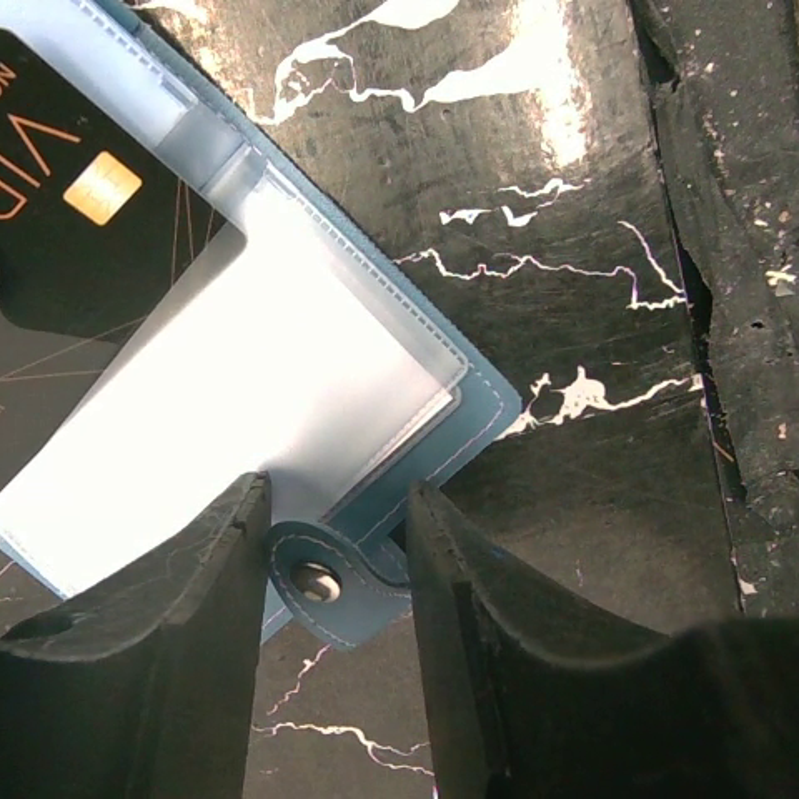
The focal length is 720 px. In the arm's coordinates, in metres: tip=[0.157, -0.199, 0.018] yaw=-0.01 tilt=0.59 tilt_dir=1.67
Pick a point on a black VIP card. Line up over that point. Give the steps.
Black VIP card: at (14, 158)
Spot straight below the gripper: (335, 491)
Error right in the image ≈ -0.050 m
Error up in the image ≈ 0.065 m
Image right, in the arm's axes = (cos(yaw), sin(yaw)) = (cos(-0.01), sin(-0.01)) = (1.000, -0.010)
Image up, in the arm's axes = (-sin(yaw), cos(yaw)) = (0.010, 1.000)
Move = error right × image right + error up × image up = -0.050 × (1.000, -0.010) + 0.065 × (0.010, 1.000) = (-0.049, 0.066) m
Goal = tip + move = (0.157, -0.199) + (-0.049, 0.066) = (0.108, -0.133) m
Length of the move = √((-0.049)² + 0.066²) = 0.082 m
Lined up to begin with (within 0.02 m)? 0.082 ≥ 0.02, so no
